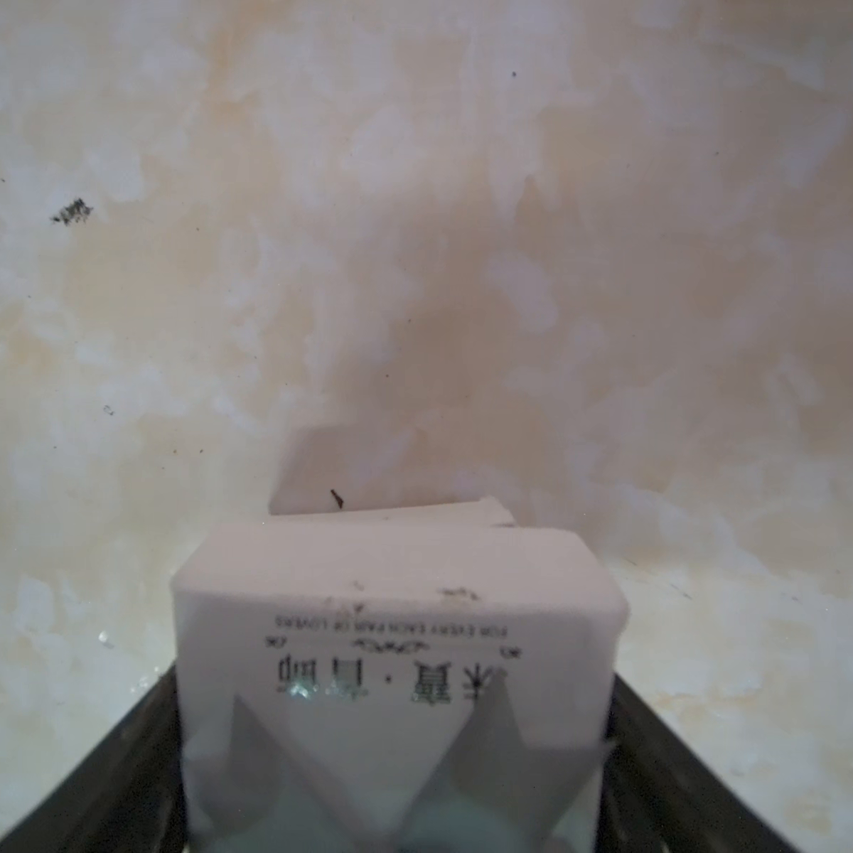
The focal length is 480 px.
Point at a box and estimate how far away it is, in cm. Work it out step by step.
Location: (355, 635)
Edges: (179, 687), (610, 687)
Size in pixels = 610 - 179 = 431 px
Actual size ≈ 7.2 cm
Distance = focal length * actual size / size in pixels = 480 * 7.2 / 431 = 8.0 cm
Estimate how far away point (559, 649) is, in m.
0.076
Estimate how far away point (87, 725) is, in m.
0.154
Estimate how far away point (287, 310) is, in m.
0.147
